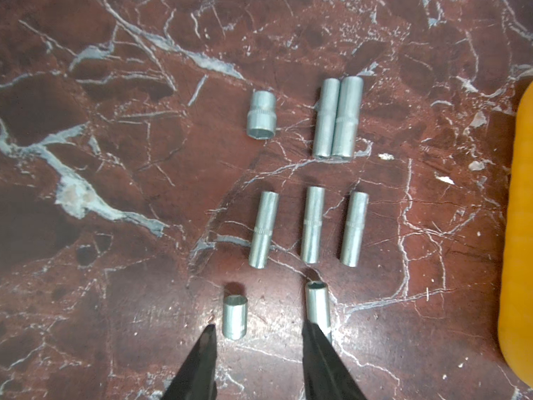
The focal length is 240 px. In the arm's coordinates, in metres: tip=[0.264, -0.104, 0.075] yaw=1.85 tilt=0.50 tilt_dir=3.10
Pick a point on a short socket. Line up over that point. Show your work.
Short socket: pixel (234, 316)
Going straight down, the gripper lands at: (245, 279)
Gap right in the picture: about -0.008 m
Gap up in the picture: about -0.016 m
Picture right, in the arm's axes = (cos(yaw), sin(yaw)) = (cos(1.85), sin(1.85)) = (-0.276, 0.961)
Picture up, in the arm's axes = (-sin(yaw), cos(yaw)) = (-0.961, -0.276)
Move = gap right * picture right + gap up * picture up = -0.008 * (-0.276, 0.961) + (-0.016) * (-0.961, -0.276) = (0.018, -0.003) m
New position = tip + move = (0.264, -0.104) + (0.018, -0.003) = (0.282, -0.107) m
Length of the move = sqrt(0.018^2 + (-0.003)^2) = 0.018 m
Lined up to begin with (within 0.02 m)? 0.018 < 0.02, so yes
